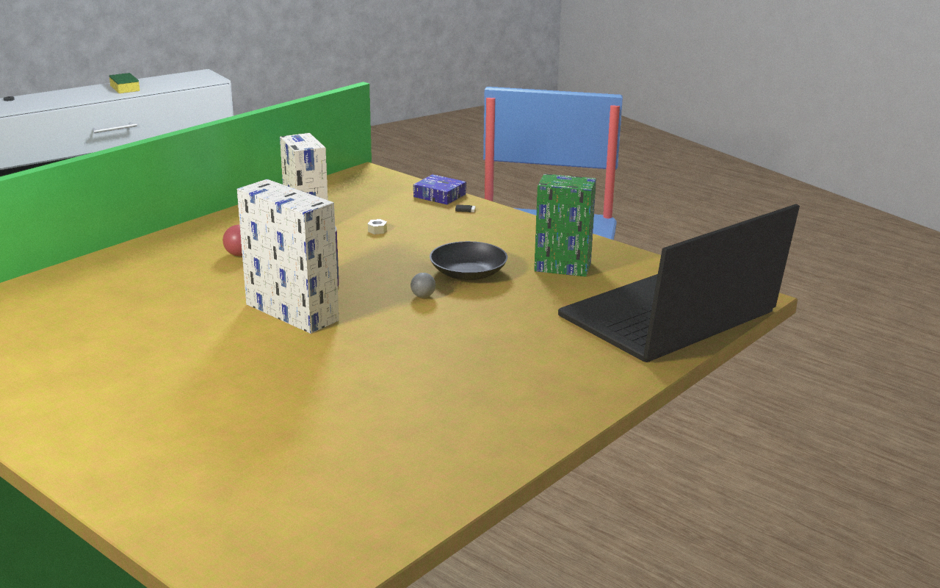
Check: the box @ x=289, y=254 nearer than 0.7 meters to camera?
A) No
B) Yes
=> A
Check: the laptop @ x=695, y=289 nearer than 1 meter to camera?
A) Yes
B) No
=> B
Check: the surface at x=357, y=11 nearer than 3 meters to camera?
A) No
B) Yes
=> A
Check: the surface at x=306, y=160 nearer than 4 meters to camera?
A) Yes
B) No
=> A
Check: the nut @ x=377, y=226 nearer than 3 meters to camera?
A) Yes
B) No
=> A
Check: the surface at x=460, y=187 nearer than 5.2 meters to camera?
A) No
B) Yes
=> B
